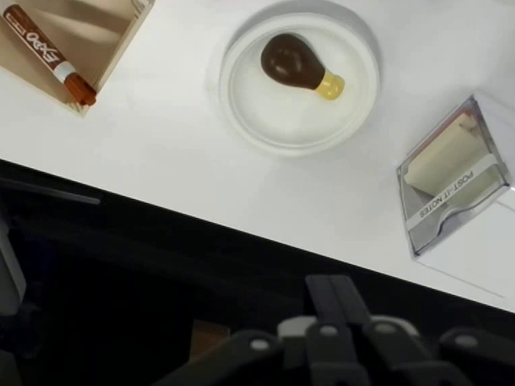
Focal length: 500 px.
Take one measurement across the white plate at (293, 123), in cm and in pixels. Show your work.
True size: about 14.9 cm
Opposite edges: (224, 113), (373, 53)
Size in the image = sqrt((373 - 224)^2 + (113 - 53)^2) = 161 px
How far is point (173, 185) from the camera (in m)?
0.60
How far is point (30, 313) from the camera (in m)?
1.37
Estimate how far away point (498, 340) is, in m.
0.12
